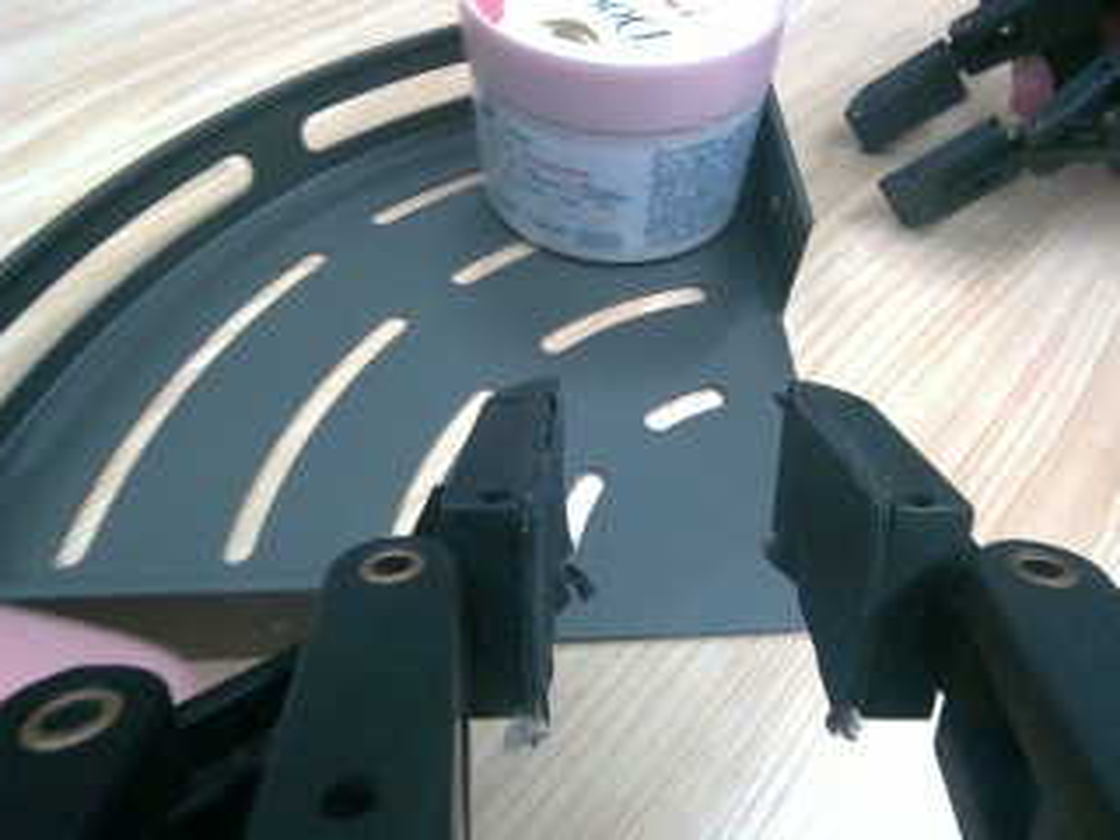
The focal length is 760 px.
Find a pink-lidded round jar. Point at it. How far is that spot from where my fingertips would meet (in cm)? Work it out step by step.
Where the fingertips would meet: pixel (666, 471), depth ≈ 11.4 cm
Pink-lidded round jar: pixel (621, 82), depth ≈ 19.5 cm
Ahead = object depth − fingertip depth = 19.5 − 11.4 = 8.1 cm
Right of the fingertips ≈ -0.5 cm
Down from the fingertips ≈ -9.4 cm
Total distance = √(ahead² + right² + down²) = √(8.1² + (-0.5)² + (-9.4)²) = 12.4 cm
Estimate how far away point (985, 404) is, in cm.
22.7
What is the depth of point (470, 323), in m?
0.233
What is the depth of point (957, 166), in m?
0.243
